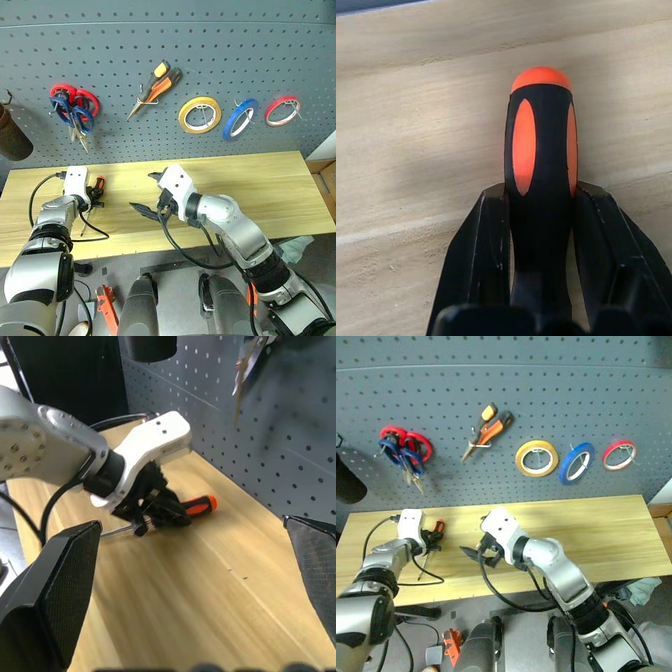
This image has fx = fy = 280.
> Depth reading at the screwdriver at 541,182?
about 8.8 cm
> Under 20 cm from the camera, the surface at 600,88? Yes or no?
yes
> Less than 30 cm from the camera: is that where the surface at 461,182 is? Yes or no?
yes
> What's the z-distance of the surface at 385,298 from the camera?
about 10.4 cm
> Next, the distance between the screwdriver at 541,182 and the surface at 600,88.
about 6.0 cm
